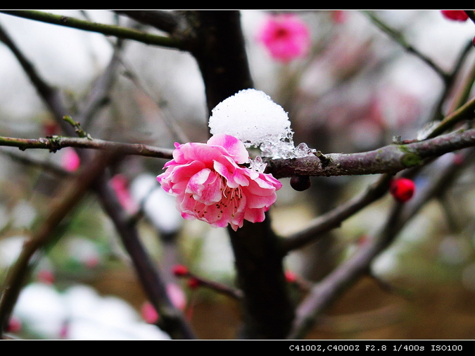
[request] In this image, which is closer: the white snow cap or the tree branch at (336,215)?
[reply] Closer: the white snow cap
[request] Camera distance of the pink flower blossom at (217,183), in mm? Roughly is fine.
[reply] About 106mm.
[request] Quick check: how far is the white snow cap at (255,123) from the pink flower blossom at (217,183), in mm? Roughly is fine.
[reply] ~18mm
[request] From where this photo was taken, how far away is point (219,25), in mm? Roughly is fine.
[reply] It's 132mm away.
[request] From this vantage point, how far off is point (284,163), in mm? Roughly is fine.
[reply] The depth is 108mm.
